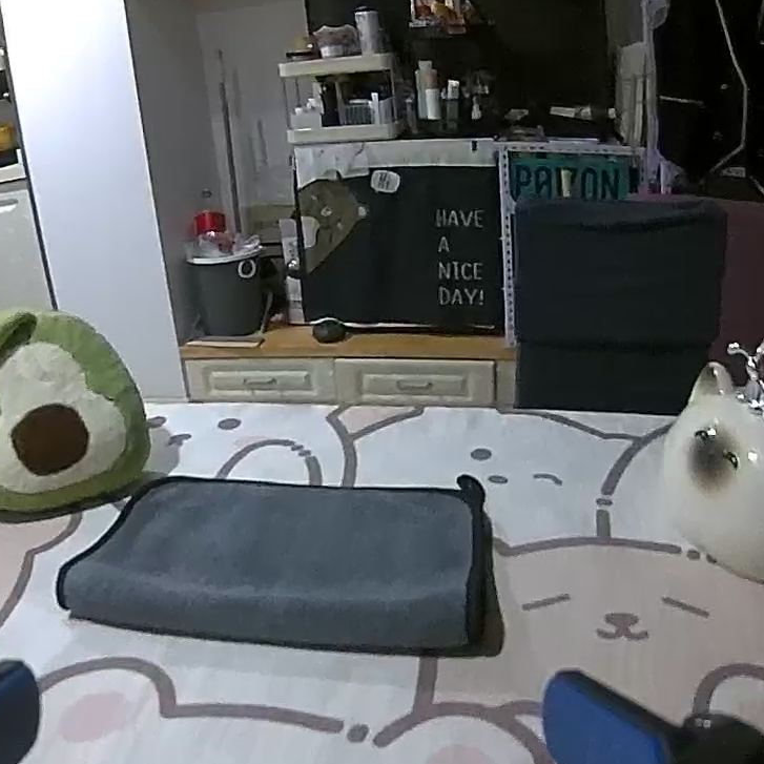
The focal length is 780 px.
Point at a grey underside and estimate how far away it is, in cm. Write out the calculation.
Position in the image: (349, 569)
Edge pixels: (85, 555), (470, 573)
Apparent span = √((470 − 85)² + (573 − 555)²) = 385 px
Actual span ≈ 28.5 cm
Distance from the camera = focal length × actual span ÷ apparent span = 780 × 28.5 ÷ 385 = 57.7 cm
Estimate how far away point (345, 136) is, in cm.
209.0
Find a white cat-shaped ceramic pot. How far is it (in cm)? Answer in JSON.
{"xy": [758, 493], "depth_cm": 47.5}
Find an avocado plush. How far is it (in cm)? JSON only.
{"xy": [52, 427], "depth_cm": 66.3}
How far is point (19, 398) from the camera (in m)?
0.661
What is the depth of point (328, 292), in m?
2.359
